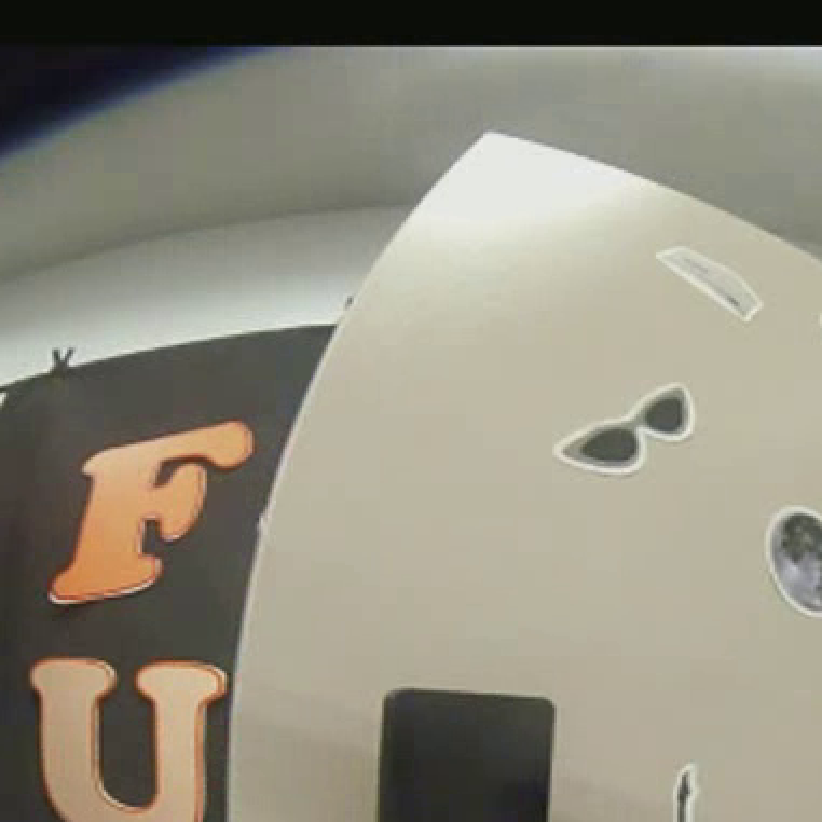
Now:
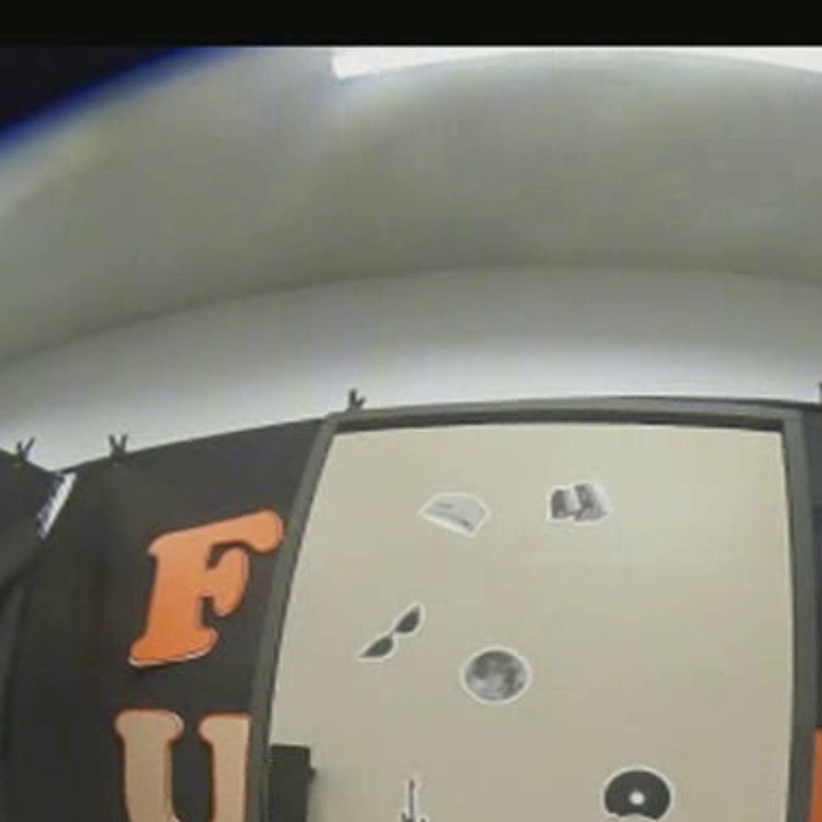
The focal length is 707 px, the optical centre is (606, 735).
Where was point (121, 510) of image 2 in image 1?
[58, 429]
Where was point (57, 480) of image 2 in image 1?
out of view
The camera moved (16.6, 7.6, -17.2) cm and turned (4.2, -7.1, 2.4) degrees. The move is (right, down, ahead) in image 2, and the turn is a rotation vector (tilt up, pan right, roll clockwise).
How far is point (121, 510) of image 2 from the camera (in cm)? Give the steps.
Same point in image 1: (58, 429)
Lens distortion: too large to triangulate
Estimated depth ≈ 105.4 cm
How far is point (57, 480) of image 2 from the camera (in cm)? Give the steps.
Same point in image 1: out of view, so can't triangulate
Estimated depth ≈ 108.8 cm
